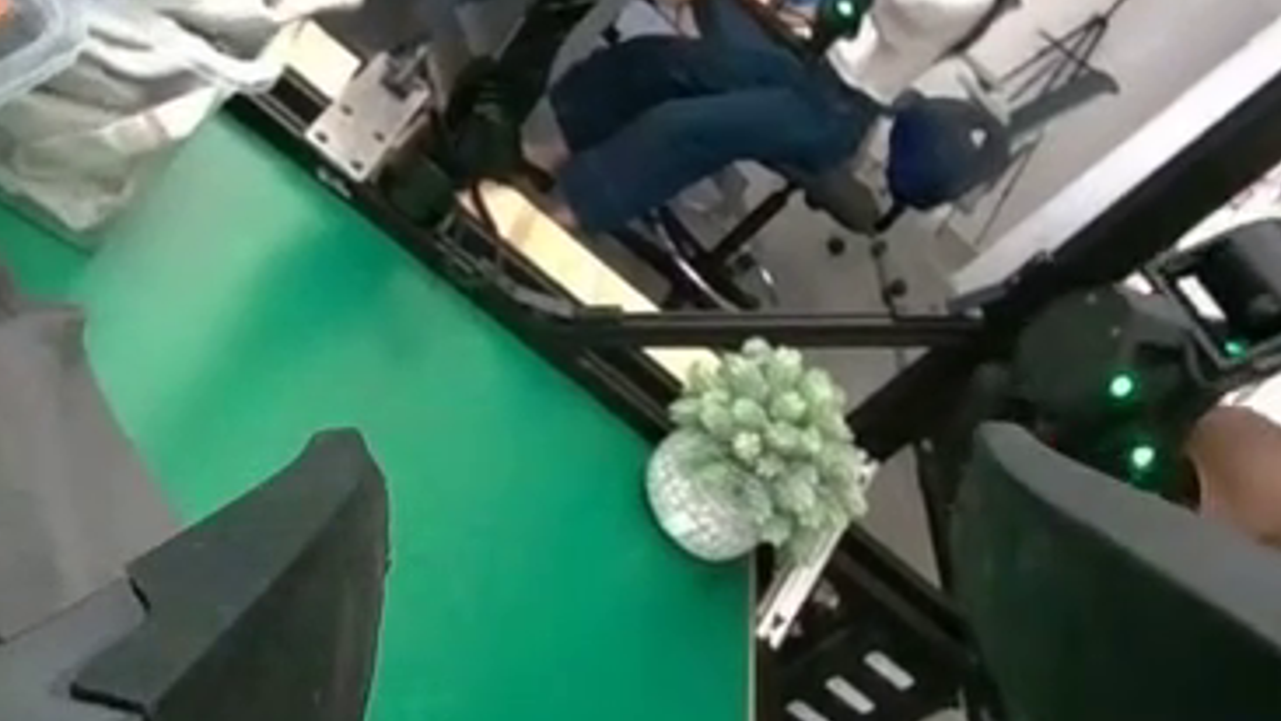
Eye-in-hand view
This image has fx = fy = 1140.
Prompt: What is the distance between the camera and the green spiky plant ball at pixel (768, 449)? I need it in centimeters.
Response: about 84.0cm

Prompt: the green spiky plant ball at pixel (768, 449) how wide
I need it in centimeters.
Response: about 13.0cm

